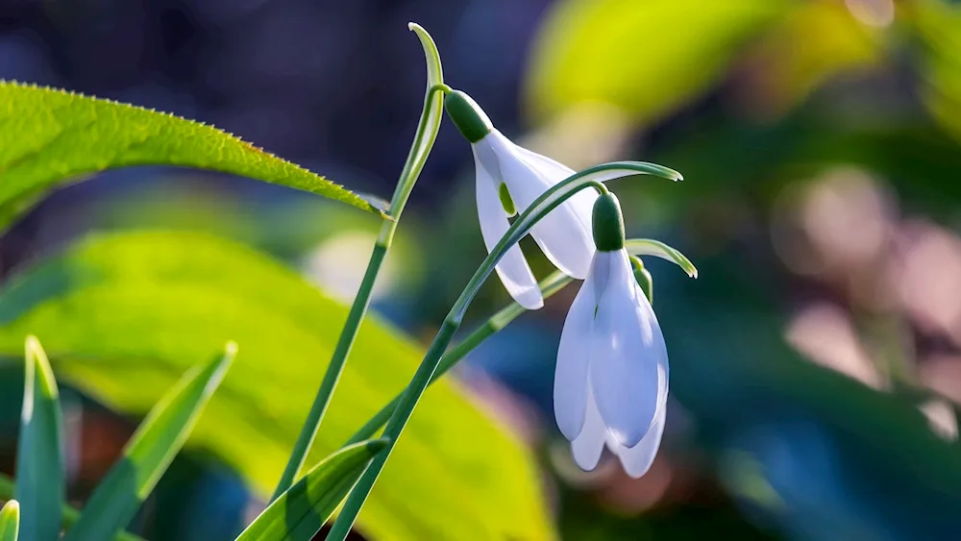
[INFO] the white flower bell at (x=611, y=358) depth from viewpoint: 164mm
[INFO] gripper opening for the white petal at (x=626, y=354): 8mm
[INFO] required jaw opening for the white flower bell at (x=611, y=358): 12mm
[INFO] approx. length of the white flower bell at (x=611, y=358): 31mm
